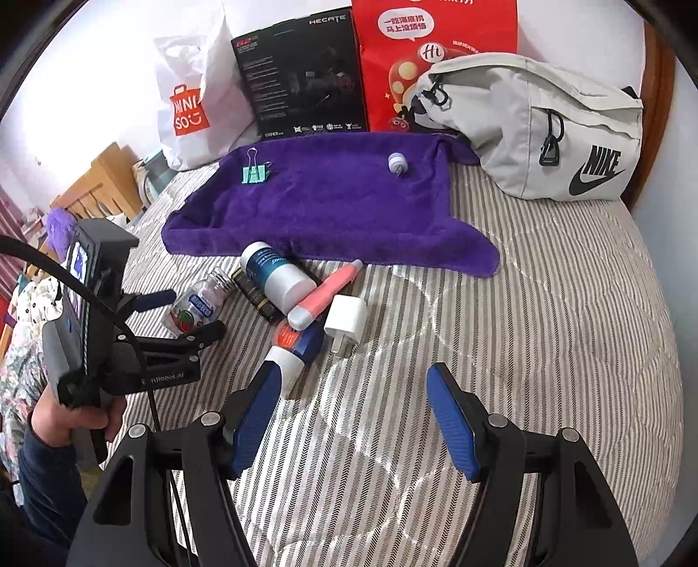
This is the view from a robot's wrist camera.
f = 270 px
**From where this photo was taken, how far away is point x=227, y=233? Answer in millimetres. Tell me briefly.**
Roughly 255 millimeters from the viewpoint.

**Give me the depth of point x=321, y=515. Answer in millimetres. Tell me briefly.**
Somewhere near 142 millimeters.

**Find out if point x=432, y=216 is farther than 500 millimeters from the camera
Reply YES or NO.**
NO

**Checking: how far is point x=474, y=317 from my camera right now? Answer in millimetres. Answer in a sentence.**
The depth is 207 millimeters.

